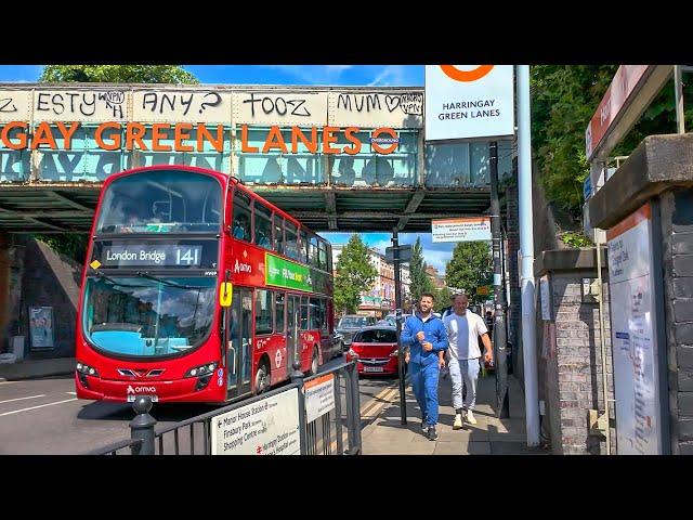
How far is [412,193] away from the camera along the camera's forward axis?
1727cm

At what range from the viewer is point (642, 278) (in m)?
3.09

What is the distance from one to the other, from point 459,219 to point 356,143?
24.4 ft

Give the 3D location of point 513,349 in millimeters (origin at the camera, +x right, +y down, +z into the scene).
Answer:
(4450, 2376, 16266)

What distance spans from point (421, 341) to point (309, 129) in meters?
9.83

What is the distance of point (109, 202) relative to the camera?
1052 centimetres

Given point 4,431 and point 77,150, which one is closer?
point 4,431

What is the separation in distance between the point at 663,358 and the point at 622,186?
36.7 inches

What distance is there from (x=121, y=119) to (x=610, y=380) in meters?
14.3

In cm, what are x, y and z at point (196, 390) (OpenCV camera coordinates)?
(-234, 204, 954)

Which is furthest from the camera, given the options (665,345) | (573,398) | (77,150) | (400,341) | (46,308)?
(46,308)

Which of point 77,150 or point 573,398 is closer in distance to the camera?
point 573,398

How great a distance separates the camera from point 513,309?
1619cm

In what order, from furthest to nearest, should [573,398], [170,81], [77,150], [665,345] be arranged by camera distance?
[170,81], [77,150], [573,398], [665,345]

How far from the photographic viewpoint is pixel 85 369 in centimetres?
970

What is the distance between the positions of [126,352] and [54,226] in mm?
15684

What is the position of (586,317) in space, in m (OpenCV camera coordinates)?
(2.31, 0.56, 5.88)

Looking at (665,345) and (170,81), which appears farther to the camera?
(170,81)

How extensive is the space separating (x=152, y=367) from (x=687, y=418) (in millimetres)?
8219

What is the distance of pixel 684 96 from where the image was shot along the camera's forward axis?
23.2ft

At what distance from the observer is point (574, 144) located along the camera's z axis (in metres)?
8.66

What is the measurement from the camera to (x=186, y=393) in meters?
9.51

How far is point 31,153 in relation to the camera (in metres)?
16.3
